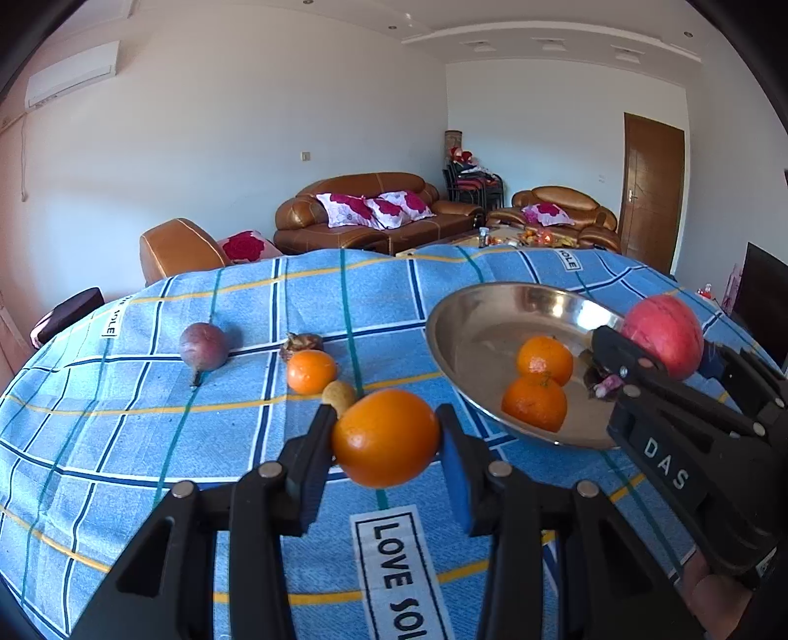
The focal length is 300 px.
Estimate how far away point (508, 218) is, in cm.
298.7
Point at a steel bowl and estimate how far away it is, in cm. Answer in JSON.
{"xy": [473, 315], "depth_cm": 30.1}
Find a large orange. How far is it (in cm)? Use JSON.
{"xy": [385, 438], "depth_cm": 9.3}
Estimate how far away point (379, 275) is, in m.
0.323
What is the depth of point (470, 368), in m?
0.256
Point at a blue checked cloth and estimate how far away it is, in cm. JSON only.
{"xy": [148, 443], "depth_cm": 18.0}
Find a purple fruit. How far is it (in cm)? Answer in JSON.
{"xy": [203, 346], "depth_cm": 24.3}
